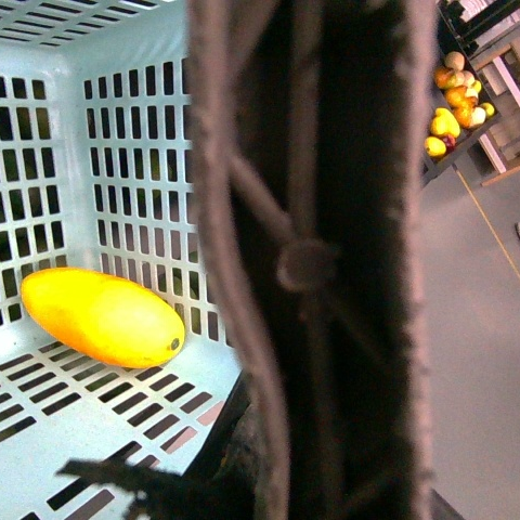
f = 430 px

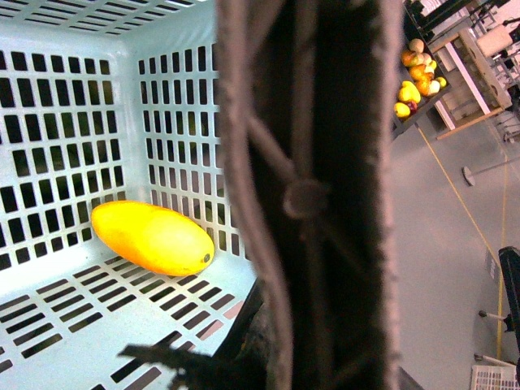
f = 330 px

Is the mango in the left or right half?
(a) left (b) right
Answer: (a) left
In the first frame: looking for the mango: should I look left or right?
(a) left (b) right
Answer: (a) left
